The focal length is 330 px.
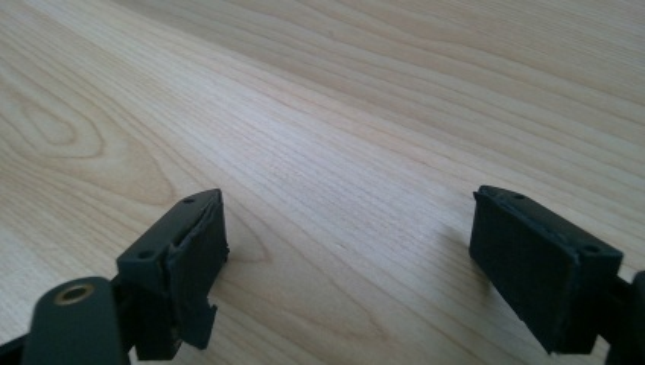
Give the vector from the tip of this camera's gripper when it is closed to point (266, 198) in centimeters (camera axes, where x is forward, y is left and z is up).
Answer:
(0.2, 2.8, 0.1)

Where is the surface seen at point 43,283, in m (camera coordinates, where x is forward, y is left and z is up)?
(0.100, 0.085, -0.031)

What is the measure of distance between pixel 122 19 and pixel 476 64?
0.556 ft

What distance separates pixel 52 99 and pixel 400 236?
0.15m

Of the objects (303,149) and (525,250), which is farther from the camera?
(303,149)

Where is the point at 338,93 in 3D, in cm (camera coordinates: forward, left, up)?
(13.7, -0.7, 3.7)

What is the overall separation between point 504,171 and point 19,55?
21.1cm

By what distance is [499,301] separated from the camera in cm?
9.8

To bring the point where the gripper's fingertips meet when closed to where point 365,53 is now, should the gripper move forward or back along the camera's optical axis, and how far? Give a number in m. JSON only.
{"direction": "forward", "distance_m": 0.036}

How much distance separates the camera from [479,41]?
0.15 m

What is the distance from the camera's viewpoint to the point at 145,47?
15.1 centimetres

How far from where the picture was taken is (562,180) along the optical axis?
0.12 m

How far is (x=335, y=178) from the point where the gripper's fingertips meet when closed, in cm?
1.0

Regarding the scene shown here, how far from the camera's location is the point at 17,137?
0.414 feet

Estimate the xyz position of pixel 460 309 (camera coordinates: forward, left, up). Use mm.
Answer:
(97, -41, -37)

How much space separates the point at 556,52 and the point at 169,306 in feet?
0.59

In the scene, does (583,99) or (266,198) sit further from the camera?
(583,99)

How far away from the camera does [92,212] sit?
0.365ft

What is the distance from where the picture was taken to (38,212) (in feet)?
0.36

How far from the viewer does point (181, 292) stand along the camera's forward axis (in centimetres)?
6.4

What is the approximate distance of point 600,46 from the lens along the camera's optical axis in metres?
0.15

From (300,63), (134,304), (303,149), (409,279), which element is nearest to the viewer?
(134,304)

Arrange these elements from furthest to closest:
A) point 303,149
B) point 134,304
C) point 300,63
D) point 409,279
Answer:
point 300,63
point 303,149
point 409,279
point 134,304

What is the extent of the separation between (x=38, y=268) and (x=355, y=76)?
0.430ft

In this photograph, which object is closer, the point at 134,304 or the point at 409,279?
the point at 134,304

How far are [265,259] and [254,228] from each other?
0.036 feet

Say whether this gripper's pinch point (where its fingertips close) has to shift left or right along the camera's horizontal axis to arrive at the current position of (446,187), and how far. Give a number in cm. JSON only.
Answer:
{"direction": "right", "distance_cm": 3.5}
